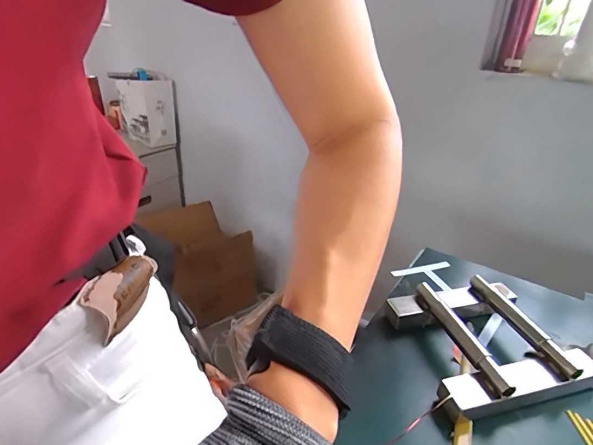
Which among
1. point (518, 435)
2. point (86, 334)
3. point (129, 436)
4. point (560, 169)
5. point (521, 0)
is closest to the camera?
point (86, 334)

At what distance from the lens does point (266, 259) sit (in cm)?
157.2

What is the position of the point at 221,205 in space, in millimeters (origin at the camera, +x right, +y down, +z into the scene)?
(-311, -72, 1605)

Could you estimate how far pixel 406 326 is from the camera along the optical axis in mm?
522

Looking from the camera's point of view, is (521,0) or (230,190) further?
(230,190)

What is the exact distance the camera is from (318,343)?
182 millimetres

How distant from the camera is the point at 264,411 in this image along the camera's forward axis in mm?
159

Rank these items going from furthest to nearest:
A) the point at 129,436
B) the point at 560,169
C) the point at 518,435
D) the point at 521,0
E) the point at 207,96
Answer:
the point at 207,96, the point at 560,169, the point at 521,0, the point at 518,435, the point at 129,436

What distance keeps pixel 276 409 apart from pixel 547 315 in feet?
2.02

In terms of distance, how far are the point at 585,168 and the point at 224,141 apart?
1.20 metres

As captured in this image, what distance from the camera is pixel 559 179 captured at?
1135 millimetres

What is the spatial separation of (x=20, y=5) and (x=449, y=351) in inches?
20.61

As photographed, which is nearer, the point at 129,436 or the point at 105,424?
the point at 105,424

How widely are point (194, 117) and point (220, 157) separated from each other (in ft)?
0.61

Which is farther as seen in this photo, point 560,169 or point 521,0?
point 560,169

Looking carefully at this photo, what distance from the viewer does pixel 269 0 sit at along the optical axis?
0.18 m

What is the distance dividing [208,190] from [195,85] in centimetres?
41.5

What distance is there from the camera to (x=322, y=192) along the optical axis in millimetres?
253

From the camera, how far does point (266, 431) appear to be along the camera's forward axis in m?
0.16

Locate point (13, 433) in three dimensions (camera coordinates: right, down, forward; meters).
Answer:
(-0.161, 0.120, 0.224)

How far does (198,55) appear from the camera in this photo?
1.39m

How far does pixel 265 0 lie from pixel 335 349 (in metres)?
0.17

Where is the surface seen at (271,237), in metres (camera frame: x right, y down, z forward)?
(-0.096, 0.060, 1.518)
